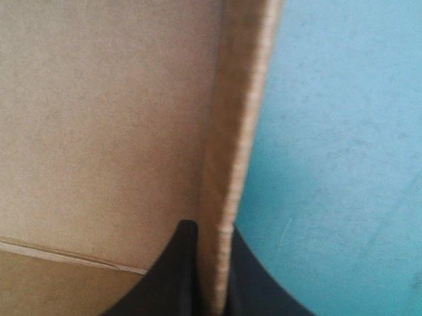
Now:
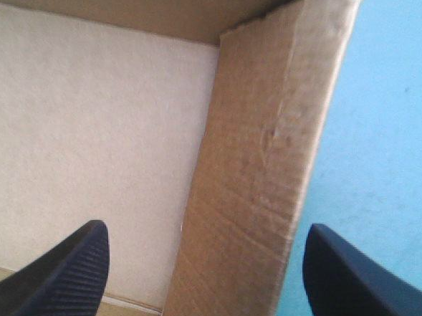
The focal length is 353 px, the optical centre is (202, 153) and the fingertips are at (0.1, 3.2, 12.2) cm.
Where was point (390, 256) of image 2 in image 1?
[388, 196]
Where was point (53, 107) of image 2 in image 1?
out of view
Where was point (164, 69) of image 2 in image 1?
out of view
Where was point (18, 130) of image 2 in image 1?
out of view
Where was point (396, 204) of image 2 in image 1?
[397, 133]
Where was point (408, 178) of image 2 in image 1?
[414, 99]
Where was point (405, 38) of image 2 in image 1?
out of view
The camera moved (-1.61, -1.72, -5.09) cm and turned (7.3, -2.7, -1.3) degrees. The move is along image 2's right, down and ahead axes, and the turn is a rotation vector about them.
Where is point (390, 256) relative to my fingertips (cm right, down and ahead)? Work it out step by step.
Same point in image 1: (388, 196)
Lens distortion: small
Without the rotation = (388, 196) rotated by (-7.3, 2.7, 1.3) degrees = (413, 249)
Parallax in x = 413 − 390 = 23 px
Pixels from centre = 413 − 202 = 211 px
Depth = (focal length × move right − pixels from centre × move ahead) ÷ parallax = (353 × (-1.61) − 211 × (-5.09)) ÷ 23 = (-568.33 − (-1073.99)) ÷ 23 = 505.66 ÷ 23 = 22.0 cm
Right of the camera ≈ 11.6 cm
Down from the camera ≈ 6.3 cm
From the fingertips = (right, down, depth) − fingertips = (11.6, 6.3, 22.0) − (0.1, 3.2, 12.2) = (11.5, 3.1, 9.8) cm
Between the fingers? no
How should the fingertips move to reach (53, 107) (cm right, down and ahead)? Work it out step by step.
Same point in image 1: out of view, so can't triangulate
Depth by eye ≈ 24.3 cm
Right of the camera = (x − centre x) × depth ÷ focal length = (53 − 202) × 24.3 ÷ 353 = -10.3 cm
Down from the camera = (y − centre y) × depth ÷ focal length = (107 − 153) × 24.3 ÷ 353 = -3.2 cm
From the fingertips = (right, down, depth) − fingertips = (-10.3, -3.2, 24.3) − (0.1, 3.2, 12.2) = (-10.4, -6.4, 12.1) cm
Between the fingers? no
